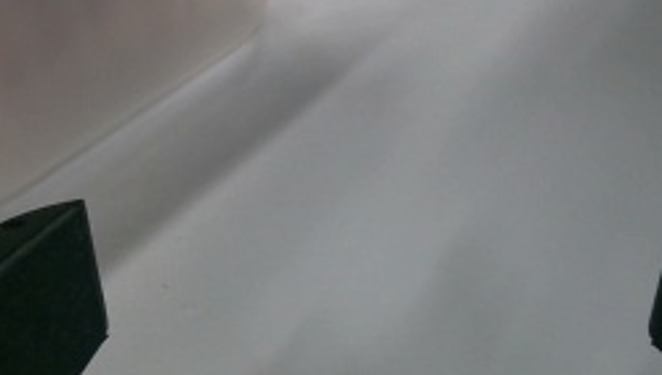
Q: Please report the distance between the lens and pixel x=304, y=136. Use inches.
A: 7.4in
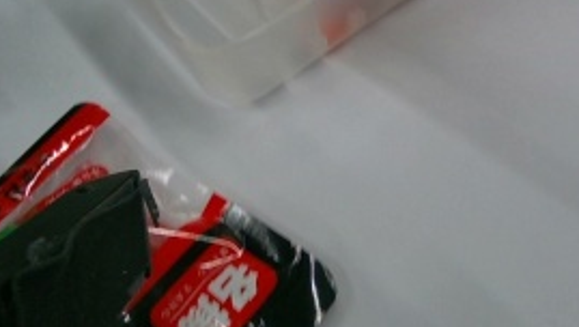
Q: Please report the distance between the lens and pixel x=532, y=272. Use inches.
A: 6.8in
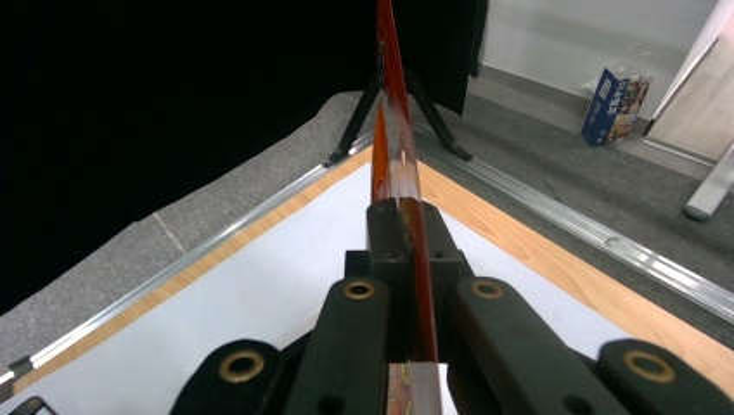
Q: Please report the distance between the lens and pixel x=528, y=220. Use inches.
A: 48.9in
